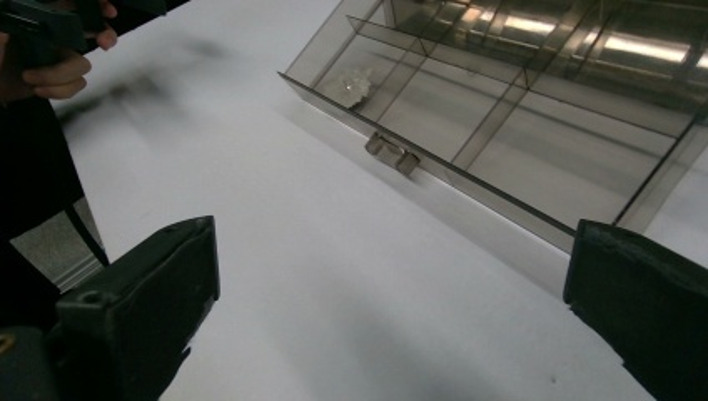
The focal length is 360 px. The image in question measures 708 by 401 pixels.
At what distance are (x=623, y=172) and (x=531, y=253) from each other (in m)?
0.061

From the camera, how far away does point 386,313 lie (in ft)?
0.520

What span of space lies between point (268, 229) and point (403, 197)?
79 mm

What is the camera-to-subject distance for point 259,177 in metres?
0.236

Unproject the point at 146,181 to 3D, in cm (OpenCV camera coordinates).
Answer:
(-15.4, -1.5, 26.9)

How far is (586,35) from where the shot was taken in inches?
7.55

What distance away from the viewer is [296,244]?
0.195 meters

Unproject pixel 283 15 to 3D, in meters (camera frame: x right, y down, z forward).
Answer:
(-0.075, -0.200, 0.387)

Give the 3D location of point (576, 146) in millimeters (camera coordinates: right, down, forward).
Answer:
(114, -28, 183)

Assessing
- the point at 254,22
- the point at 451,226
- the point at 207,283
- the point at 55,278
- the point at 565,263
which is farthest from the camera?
the point at 55,278

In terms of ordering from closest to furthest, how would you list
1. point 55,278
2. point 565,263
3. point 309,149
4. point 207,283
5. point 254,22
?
point 207,283
point 565,263
point 309,149
point 254,22
point 55,278

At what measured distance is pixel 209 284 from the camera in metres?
0.078

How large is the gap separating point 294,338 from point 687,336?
13.6cm

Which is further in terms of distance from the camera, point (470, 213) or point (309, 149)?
point (309, 149)

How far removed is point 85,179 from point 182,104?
0.330 feet

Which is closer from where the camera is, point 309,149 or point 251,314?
point 251,314

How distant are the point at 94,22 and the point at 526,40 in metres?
0.353

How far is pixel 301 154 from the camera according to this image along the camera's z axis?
23.9 cm

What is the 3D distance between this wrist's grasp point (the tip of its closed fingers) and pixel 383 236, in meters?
0.071

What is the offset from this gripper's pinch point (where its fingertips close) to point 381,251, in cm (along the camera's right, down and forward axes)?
(0.5, 1.6, 6.6)

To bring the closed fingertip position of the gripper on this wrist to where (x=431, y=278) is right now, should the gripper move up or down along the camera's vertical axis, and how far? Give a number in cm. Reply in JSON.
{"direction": "down", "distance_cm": 2.6}

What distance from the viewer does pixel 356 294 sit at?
6.60 inches

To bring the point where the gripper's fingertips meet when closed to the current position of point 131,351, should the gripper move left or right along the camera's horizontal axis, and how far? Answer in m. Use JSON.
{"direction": "left", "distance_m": 0.043}

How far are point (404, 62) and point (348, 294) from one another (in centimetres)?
18.4

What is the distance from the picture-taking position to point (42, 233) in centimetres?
143.5

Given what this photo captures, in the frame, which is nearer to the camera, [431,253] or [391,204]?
[431,253]

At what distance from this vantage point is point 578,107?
19.9cm
